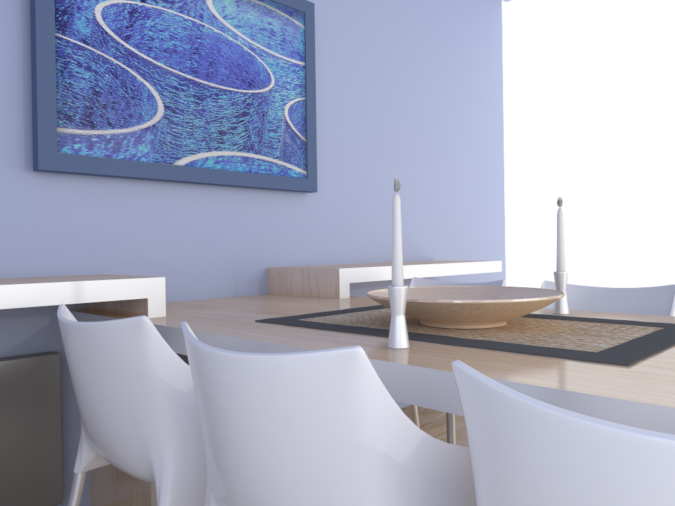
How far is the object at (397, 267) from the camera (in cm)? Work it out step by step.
Endpoints: (396, 175), (395, 348)
Actual size ~ 34.8 cm
Size in the image = sqrt((396 - 395)**2 + (348 - 175)**2) = 173 px
Focal length ~ 580 px
Depth = focal length * actual size / size in the image = 580 * 34.8 / 173 = 116.7 cm
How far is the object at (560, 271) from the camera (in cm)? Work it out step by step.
Endpoints: (561, 197), (561, 314)
Actual size ~ 34.1 cm
Size in the image = 314 - 197 = 117 px
Depth = focal length * actual size / size in the image = 580 * 34.1 / 117 = 169.0 cm
